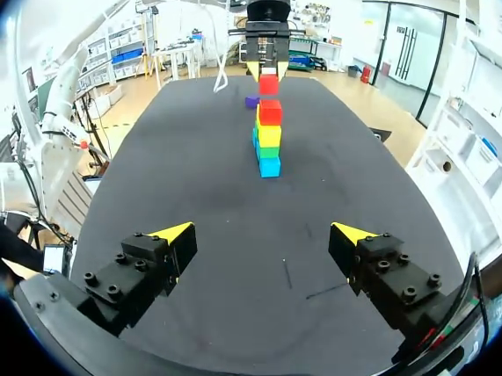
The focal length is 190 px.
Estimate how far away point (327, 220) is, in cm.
25.7
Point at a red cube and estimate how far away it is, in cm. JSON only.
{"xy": [270, 107], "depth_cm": 25.8}
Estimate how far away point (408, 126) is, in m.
2.314
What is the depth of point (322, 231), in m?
0.244
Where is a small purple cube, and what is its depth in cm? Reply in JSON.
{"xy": [251, 101], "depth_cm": 49.9}
